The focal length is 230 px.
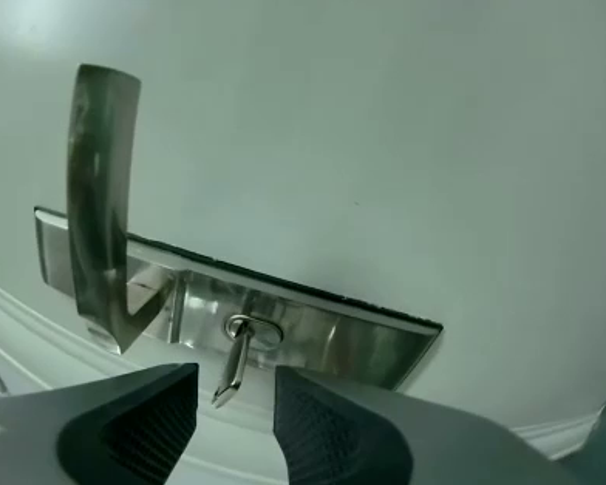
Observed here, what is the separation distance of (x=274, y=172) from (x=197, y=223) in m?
0.051

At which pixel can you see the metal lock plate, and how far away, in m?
[249, 306], 0.131 m

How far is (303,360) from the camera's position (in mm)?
147

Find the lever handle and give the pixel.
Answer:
[104, 209]

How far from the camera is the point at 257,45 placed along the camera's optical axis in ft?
0.310

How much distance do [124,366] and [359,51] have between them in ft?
0.917

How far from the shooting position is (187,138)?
0.105 meters

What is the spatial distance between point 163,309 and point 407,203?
15.6 centimetres

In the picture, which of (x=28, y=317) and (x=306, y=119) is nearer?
(x=306, y=119)

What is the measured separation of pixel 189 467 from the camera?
0.162m

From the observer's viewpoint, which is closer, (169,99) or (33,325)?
(169,99)

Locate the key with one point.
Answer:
(234, 360)

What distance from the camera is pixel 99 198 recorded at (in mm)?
60

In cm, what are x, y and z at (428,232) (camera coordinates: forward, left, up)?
(13.1, -7.0, 0.6)

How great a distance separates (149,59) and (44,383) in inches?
13.56

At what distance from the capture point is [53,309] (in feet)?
0.432

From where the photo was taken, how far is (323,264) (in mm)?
132

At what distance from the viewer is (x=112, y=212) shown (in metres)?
0.067

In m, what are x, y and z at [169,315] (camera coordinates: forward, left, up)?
(0.128, 0.084, -0.048)

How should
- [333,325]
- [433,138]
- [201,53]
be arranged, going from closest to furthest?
1. [201,53]
2. [433,138]
3. [333,325]
